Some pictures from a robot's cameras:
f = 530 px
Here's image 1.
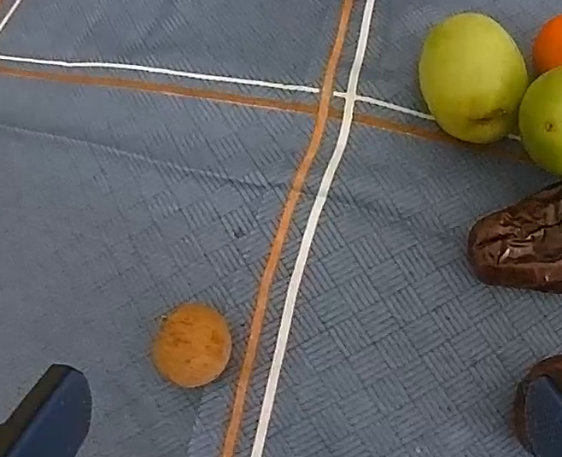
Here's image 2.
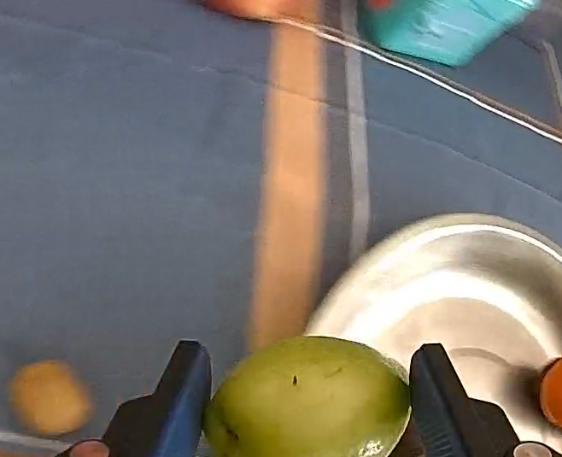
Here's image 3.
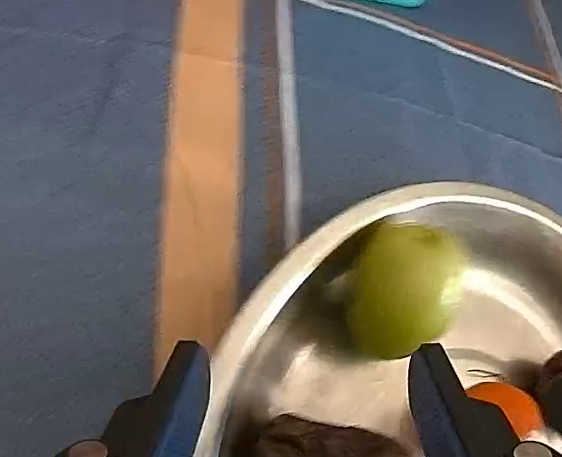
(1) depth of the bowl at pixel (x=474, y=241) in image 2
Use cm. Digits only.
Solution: 23.3
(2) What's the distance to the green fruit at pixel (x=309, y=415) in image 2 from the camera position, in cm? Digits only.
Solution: 10.1
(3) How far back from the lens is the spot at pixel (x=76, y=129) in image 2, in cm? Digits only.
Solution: 19.8
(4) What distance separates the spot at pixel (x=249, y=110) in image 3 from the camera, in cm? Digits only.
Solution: 19.2
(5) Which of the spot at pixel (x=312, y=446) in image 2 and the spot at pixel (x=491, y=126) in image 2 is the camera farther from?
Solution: spot at pixel (x=491, y=126) in image 2
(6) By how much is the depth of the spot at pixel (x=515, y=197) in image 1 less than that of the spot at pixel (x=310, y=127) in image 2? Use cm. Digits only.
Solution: 7.2
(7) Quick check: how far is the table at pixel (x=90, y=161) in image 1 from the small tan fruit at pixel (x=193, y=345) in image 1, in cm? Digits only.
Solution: 9.4
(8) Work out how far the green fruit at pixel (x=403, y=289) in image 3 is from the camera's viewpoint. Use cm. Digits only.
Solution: 15.4
